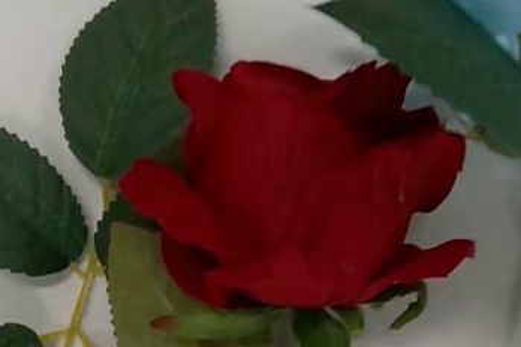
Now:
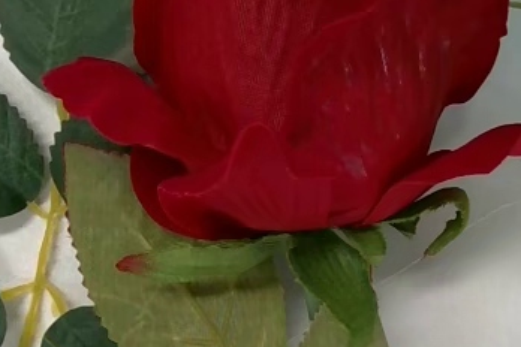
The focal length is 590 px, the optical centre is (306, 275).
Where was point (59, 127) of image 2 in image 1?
[106, 206]
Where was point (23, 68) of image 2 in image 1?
[79, 155]
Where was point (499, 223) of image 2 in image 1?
[447, 301]
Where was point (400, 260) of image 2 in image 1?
[368, 327]
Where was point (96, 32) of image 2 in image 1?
[140, 131]
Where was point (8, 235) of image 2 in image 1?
[49, 288]
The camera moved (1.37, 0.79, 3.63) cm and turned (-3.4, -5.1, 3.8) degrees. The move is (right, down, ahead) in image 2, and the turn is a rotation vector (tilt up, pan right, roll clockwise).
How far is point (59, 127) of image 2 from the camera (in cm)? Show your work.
Match in image 1: (106, 206)
Lens distortion: small
With the camera's turn undone = (106, 206) rotated by (3.4, 5.1, -3.8) degrees = (156, 184)
Parallax in x = 156 - 59 = 97 px
Pixels from centre = 156 - 306 = -150 px
Depth = (focal length * move right - pixels from centre * move ahead) / parallax = (590 * 1.37 - (-150) * 3.63) / 97 = (808.3 - (-544.5)) / 97 = 1352.8 / 97 = 13.9 cm
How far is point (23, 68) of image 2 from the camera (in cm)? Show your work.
Match in image 1: (79, 155)
Lens distortion: small
With the camera's turn undone = (79, 155) rotated by (3.4, 5.1, -3.8) degrees = (127, 136)
Parallax in x = 127 - 23 = 104 px
Pixels from centre = 127 - 306 = -179 px
Depth = (focal length * move right - pixels from centre * move ahead) / parallax = (590 * 1.37 - (-179) * 3.63) / 104 = (808.3 - (-649.77)) / 104 = 1458.07 / 104 = 14.0 cm
